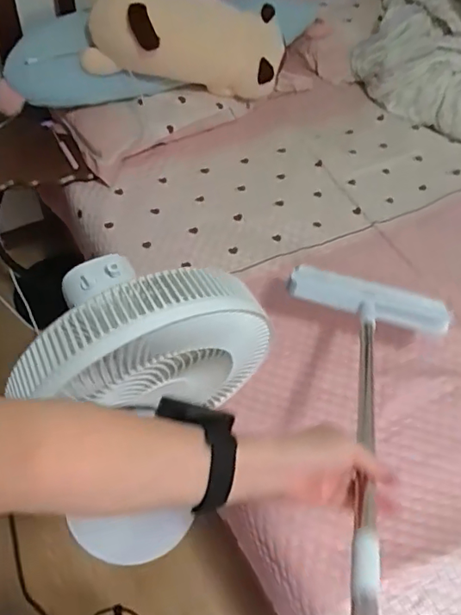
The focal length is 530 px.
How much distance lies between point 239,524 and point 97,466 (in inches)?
27.35

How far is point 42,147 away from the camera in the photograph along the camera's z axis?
1.19 m

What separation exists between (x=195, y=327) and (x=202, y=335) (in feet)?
0.07

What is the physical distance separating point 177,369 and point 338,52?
1241 mm

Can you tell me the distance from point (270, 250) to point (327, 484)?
2.173ft

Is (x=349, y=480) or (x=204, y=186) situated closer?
(x=349, y=480)

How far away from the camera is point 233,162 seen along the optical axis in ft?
4.10

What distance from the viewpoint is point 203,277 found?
606 millimetres

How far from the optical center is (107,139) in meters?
1.18

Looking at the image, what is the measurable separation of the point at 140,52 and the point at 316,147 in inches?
18.36

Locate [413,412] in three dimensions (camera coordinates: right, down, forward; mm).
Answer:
(306, 176, 905)

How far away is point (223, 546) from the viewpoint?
127.3 cm

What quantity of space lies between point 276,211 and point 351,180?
21.9 centimetres

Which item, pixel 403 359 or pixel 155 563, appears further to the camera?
pixel 155 563

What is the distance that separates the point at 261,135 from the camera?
131.7 centimetres

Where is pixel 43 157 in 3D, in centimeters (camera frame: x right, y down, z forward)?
(-42.4, -34.0, 117.2)

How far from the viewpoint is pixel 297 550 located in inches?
30.61

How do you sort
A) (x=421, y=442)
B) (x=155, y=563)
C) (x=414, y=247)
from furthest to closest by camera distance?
(x=155, y=563)
(x=414, y=247)
(x=421, y=442)

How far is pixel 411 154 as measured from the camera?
52.01 inches

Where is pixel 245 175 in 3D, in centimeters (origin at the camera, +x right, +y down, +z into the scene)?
(3.2, -30.7, 122.1)

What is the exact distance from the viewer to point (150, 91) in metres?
1.23

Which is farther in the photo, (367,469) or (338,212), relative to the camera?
(338,212)

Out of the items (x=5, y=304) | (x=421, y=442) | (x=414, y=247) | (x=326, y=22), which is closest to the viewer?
(x=421, y=442)
